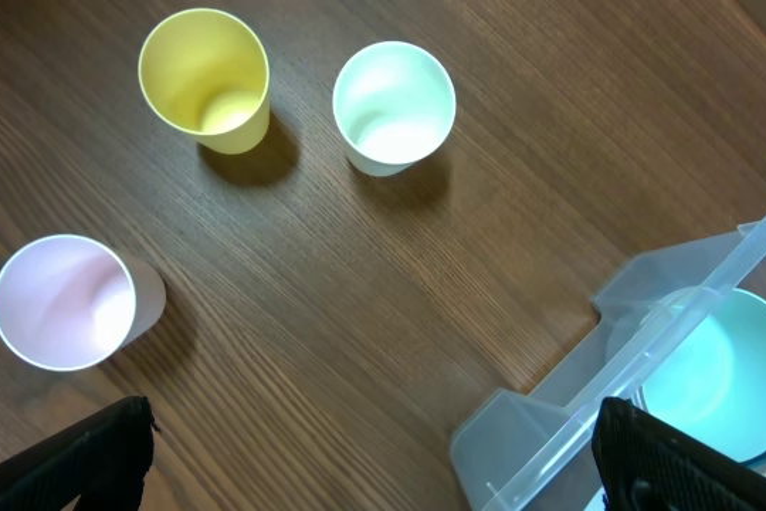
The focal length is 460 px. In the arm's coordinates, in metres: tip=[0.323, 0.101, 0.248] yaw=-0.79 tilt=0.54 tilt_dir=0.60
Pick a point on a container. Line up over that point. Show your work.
Container: at (522, 460)
Going straight down, the gripper lands at: (340, 325)
Offset right in the picture ≈ 0.095 m
Offset up in the picture ≈ -0.065 m
Picture right, in the arm's axes = (cos(yaw), sin(yaw)) = (cos(-0.79), sin(-0.79)) = (0.704, -0.710)
Picture up, in the arm's axes = (-sin(yaw), cos(yaw)) = (0.710, 0.704)
Move = offset right * picture right + offset up * picture up = 0.095 * (0.704, -0.710) + (-0.065) * (0.710, 0.704) = (0.021, -0.113) m
Goal = tip + move = (0.323, 0.101) + (0.021, -0.113) = (0.344, -0.012) m
Length of the move = sqrt(0.021^2 + (-0.113)^2) = 0.115 m
Lined up to begin with (within 0.02 m)? 0.115 >= 0.02, so no
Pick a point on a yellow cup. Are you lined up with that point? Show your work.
Yellow cup: at (203, 63)
Going straight down, the gripper lands at: (340, 325)
Offset right in the picture ≈ -0.098 m
Offset up in the picture ≈ 0.183 m
Picture right, in the arm's axes = (cos(yaw), sin(yaw)) = (cos(-0.79), sin(-0.79)) = (0.704, -0.710)
Picture up, in the arm's axes = (-sin(yaw), cos(yaw)) = (0.710, 0.704)
Move = offset right * picture right + offset up * picture up = -0.098 * (0.704, -0.710) + 0.183 * (0.710, 0.704) = (0.061, 0.198) m
Goal = tip + move = (0.323, 0.101) + (0.061, 0.198) = (0.384, 0.299) m
Length of the move = sqrt(0.061^2 + 0.198^2) = 0.207 m
Lined up (within 0.02 m)? 0.207 >= 0.02, so no
